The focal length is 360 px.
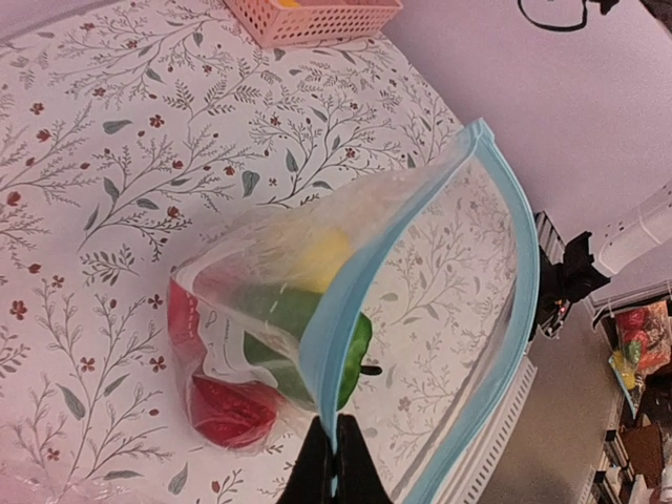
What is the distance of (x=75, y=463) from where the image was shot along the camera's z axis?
202mm

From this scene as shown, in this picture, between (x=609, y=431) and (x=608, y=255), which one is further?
(x=609, y=431)

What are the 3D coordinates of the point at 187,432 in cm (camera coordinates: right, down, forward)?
(-12.3, 15.7, 26.0)

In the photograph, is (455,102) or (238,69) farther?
(455,102)

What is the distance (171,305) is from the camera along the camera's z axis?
28.0 cm

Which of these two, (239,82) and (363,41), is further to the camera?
(363,41)

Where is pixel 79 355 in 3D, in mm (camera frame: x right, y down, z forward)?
(-210, 90, 237)

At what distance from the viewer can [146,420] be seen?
246 millimetres

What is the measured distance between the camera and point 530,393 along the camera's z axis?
48.0 cm

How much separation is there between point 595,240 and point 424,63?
484 mm

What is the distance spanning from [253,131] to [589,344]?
781 mm

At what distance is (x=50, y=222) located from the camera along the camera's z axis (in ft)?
0.837

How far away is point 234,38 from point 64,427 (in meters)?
0.498

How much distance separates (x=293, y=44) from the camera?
48.1cm

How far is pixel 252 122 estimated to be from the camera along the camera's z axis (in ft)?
1.304

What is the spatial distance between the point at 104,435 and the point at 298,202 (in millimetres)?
303

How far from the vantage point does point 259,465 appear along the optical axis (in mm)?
277
